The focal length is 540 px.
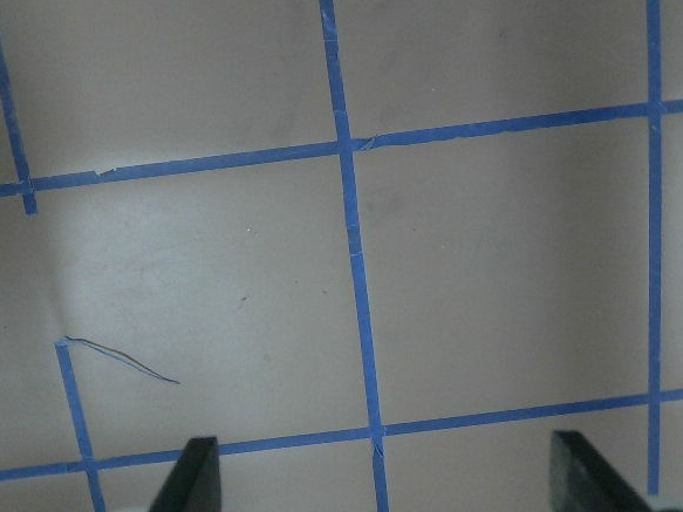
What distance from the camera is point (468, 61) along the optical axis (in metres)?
0.403

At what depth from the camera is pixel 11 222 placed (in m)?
0.421

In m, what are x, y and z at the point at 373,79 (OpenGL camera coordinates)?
(0.024, 0.132, -0.404)

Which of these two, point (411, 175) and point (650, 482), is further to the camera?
point (650, 482)

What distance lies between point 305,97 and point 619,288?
294 millimetres

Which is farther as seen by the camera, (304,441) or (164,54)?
(304,441)

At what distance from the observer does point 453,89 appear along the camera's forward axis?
0.407 metres

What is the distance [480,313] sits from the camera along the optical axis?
44.5 centimetres

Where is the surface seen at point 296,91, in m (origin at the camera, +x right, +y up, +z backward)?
(-0.033, 0.122, -0.405)

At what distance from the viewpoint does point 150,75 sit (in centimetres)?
40.1

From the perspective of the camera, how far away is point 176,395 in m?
0.454

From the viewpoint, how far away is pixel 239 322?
1.452 ft

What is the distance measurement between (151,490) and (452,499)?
0.860 feet

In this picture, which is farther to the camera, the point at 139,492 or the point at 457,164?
the point at 139,492

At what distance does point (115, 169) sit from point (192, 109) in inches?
2.97

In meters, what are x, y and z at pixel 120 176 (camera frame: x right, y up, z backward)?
(-0.169, 0.061, -0.415)

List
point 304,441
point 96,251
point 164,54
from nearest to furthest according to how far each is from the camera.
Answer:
point 164,54 → point 96,251 → point 304,441

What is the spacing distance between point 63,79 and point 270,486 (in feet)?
1.207

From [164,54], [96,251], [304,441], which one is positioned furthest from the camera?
[304,441]

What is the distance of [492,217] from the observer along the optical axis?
42.8cm

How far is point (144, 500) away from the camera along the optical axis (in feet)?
1.558

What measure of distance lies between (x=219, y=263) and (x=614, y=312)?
32.3 cm

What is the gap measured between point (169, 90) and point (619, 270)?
1.241ft
